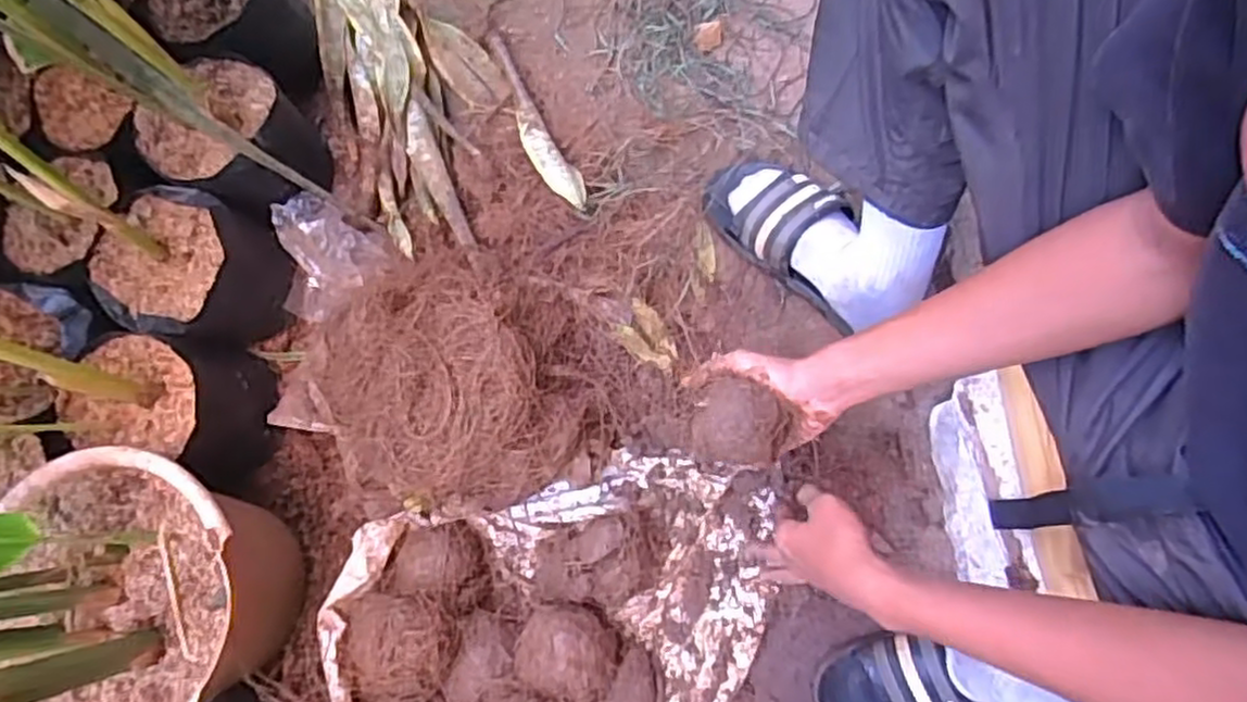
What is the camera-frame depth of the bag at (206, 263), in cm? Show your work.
Edges: (87, 264), (295, 264)
Actual span across the view: about 23.0 cm
Span in pixels = 295 - 87 = 208 px
Focal length: about 760 px
Distance = focal length * actual span / span in pixels = 760 * 23.0 / 208 = 84.0 cm
